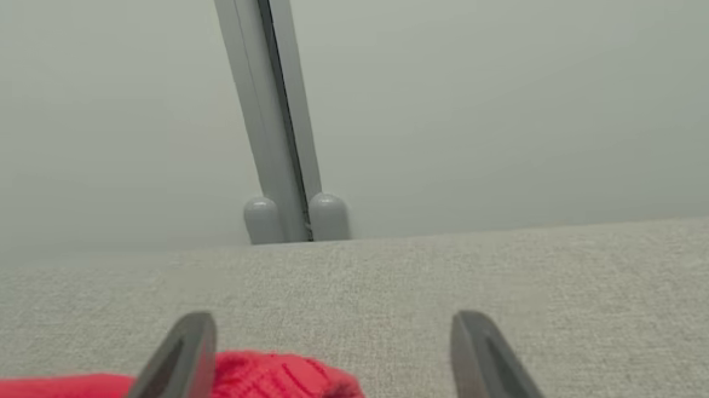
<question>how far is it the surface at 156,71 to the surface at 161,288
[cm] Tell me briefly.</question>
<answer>distance from the surface at 156,71 to the surface at 161,288 is roughly 36.4 cm</answer>
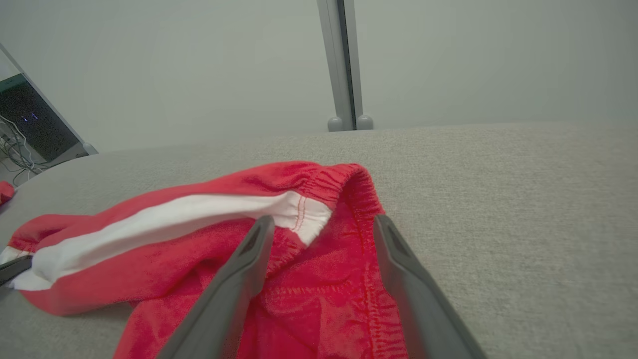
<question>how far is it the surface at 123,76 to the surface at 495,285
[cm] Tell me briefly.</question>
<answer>distance from the surface at 123,76 to the surface at 495,285 is roughly 92.9 cm</answer>
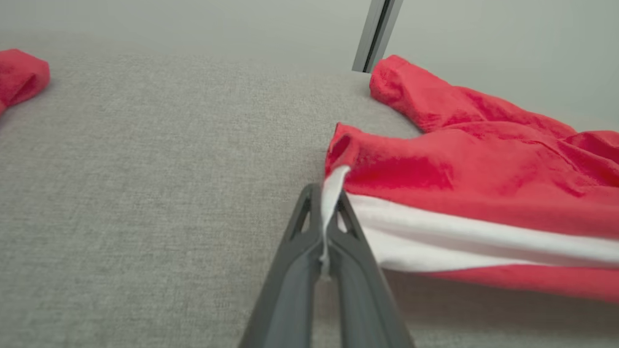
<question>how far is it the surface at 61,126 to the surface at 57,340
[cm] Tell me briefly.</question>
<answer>distance from the surface at 61,126 to the surface at 57,340 is roughly 14.5 cm</answer>
